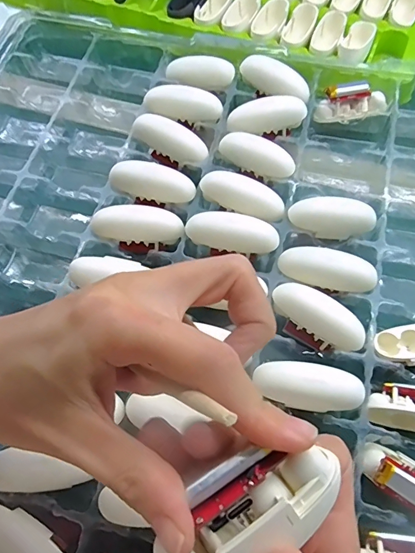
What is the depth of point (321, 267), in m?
0.274
